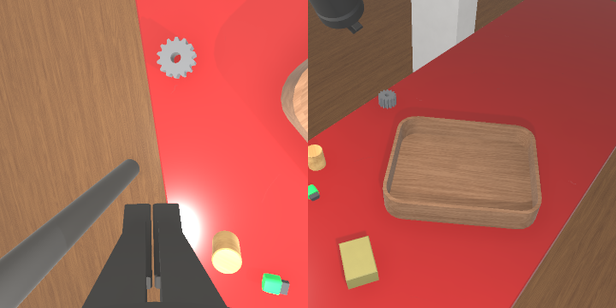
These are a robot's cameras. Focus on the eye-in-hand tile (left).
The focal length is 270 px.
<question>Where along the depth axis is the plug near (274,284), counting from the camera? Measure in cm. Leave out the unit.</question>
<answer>31.2</answer>
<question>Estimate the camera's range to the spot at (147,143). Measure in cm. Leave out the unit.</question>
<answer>119.8</answer>
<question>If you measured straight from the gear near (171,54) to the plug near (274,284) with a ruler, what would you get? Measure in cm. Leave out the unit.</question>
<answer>28.4</answer>
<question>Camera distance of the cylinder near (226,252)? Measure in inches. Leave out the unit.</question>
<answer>11.4</answer>
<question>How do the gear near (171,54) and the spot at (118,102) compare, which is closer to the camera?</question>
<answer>gear near (171,54)</answer>
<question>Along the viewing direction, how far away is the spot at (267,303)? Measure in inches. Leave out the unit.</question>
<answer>13.2</answer>
